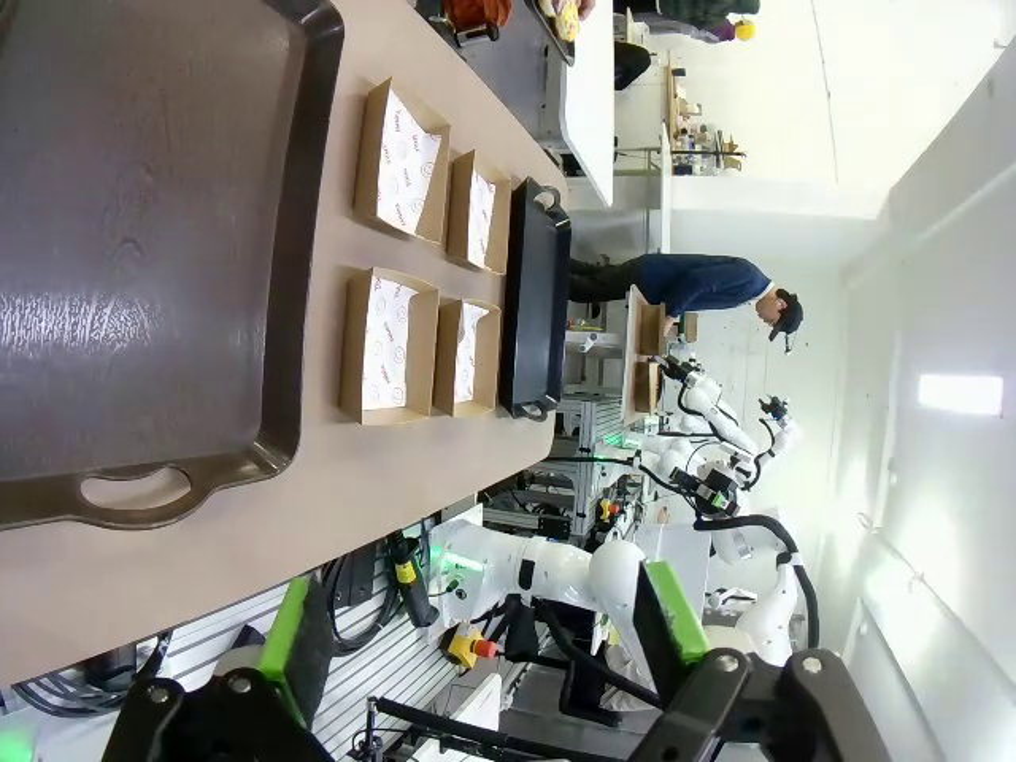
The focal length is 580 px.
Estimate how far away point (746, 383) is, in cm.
477.9
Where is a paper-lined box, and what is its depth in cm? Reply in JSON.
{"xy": [389, 345], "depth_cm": 59.5}
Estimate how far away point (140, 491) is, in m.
0.313
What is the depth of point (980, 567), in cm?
188.6
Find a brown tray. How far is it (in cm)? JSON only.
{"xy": [164, 126], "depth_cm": 29.8}
